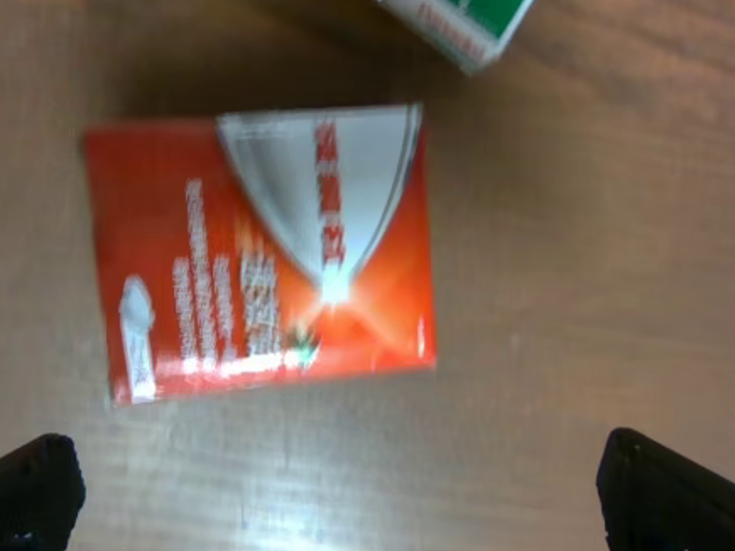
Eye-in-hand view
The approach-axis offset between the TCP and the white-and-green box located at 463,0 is 90mm.
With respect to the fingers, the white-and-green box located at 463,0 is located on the right.
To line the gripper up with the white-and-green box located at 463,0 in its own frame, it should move 37mm to the right and 71mm up.
